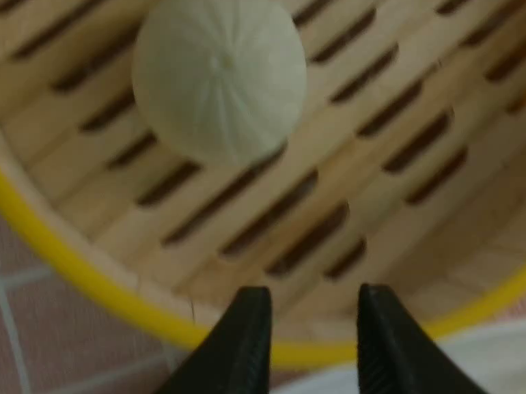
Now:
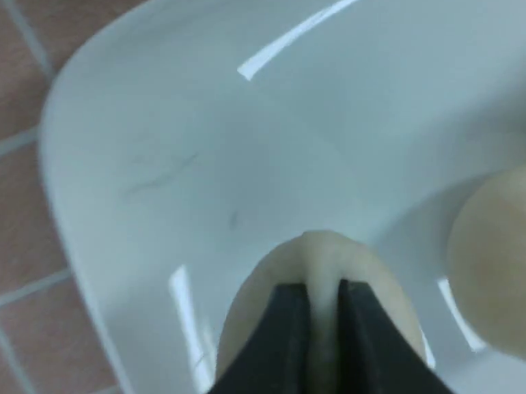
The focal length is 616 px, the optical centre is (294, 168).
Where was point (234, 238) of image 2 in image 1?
out of view
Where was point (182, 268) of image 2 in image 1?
out of view
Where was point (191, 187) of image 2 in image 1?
out of view
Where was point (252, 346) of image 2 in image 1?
on the gripper
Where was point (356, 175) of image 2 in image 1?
out of view
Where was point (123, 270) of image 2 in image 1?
out of view
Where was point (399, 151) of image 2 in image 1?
out of view
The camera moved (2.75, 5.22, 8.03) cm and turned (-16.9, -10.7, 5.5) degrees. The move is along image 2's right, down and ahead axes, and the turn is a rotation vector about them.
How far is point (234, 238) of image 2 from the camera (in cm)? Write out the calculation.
In image 1: out of view, so can't triangulate
Estimated depth ≈ 17.5 cm
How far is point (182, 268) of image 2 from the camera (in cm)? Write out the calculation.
In image 1: out of view, so can't triangulate
Estimated depth ≈ 17.6 cm
